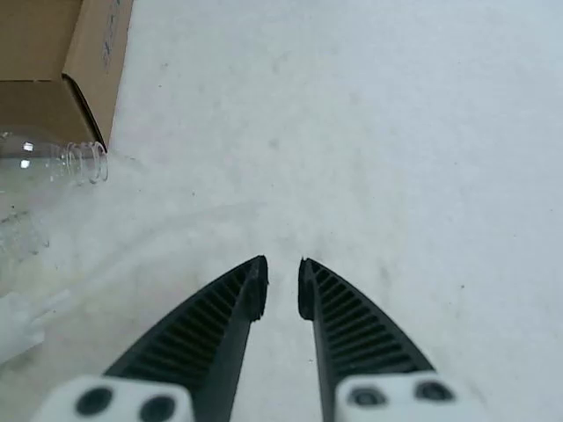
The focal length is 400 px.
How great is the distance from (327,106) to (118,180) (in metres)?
0.15

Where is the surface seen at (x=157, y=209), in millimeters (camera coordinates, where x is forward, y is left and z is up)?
(235, 78, 1)

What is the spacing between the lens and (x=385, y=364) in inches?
3.49

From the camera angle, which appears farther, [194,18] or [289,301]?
[194,18]

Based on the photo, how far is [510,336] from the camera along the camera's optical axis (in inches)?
9.16

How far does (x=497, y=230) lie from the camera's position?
268 mm

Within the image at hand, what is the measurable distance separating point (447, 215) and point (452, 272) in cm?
4.0

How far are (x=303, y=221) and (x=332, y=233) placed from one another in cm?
2.0

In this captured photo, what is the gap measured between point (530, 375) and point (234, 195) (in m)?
0.20

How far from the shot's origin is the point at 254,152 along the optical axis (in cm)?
26.4

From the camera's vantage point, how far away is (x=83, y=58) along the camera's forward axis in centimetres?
19.6

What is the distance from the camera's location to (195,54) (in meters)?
0.29

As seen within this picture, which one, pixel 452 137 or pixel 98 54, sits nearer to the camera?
pixel 98 54

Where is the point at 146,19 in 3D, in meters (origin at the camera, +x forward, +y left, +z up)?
(0.302, 0.108, 0.145)

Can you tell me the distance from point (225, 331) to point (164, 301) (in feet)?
0.40

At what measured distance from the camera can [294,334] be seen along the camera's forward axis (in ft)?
0.71

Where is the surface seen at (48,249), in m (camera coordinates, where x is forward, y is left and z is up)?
(0.215, 0.130, -0.021)

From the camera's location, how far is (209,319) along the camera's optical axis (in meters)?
0.10

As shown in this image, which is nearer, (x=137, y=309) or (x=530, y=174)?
(x=137, y=309)

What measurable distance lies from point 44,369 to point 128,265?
0.202 feet

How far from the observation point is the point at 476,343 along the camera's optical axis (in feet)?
0.75
